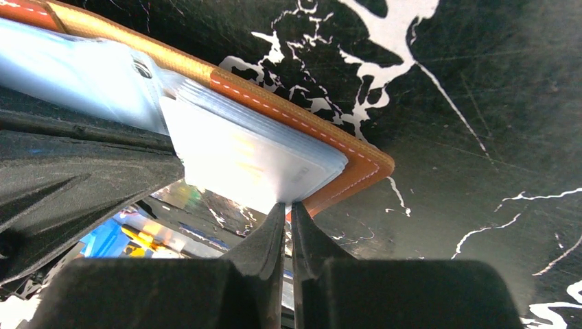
* **claw tip to the leather at pixel (370, 164) distance (centimeters):** 6.8
